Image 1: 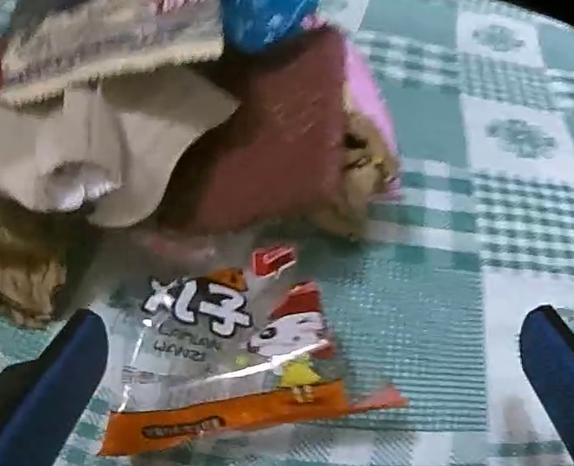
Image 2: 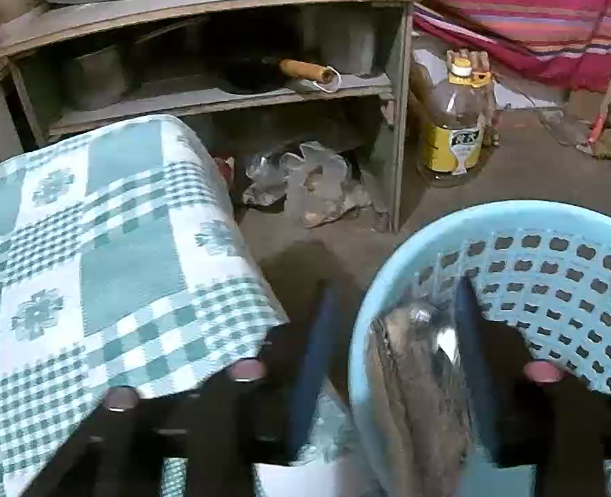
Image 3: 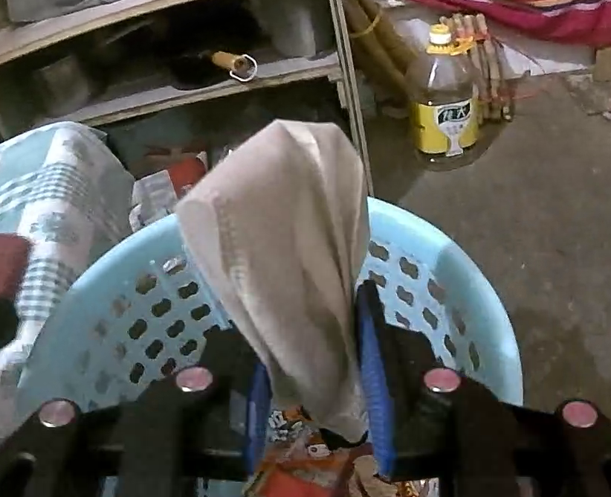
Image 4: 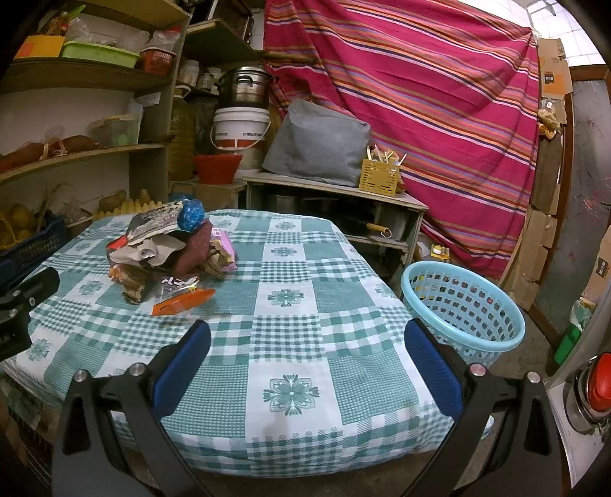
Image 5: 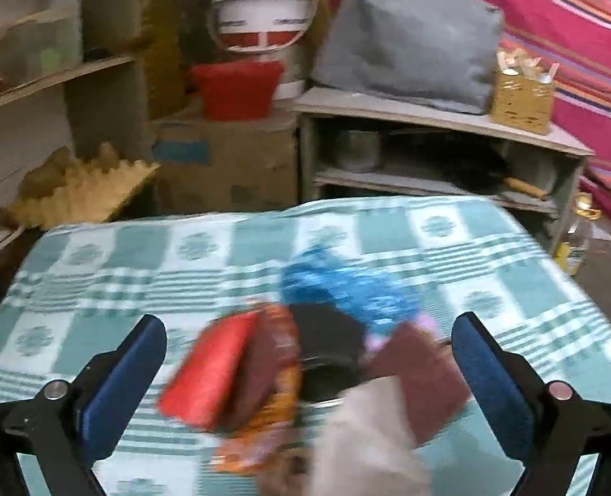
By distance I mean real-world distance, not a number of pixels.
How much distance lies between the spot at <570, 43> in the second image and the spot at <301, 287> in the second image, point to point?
111.5 centimetres
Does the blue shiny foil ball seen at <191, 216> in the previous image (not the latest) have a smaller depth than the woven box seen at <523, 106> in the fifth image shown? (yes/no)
yes
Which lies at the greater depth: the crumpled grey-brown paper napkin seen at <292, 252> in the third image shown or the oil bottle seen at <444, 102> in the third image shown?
the oil bottle
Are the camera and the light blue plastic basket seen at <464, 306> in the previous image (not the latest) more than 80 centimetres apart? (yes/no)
no
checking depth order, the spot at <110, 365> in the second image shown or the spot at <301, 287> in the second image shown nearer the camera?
the spot at <110, 365> in the second image shown
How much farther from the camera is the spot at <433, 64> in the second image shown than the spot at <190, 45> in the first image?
95.0 centimetres
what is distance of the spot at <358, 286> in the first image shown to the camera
19.9 centimetres
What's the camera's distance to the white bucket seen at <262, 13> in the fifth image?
76.7 centimetres
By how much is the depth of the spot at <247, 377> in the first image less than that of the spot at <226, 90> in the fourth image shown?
80.0 centimetres
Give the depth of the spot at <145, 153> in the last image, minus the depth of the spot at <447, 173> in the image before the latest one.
-34.7 centimetres
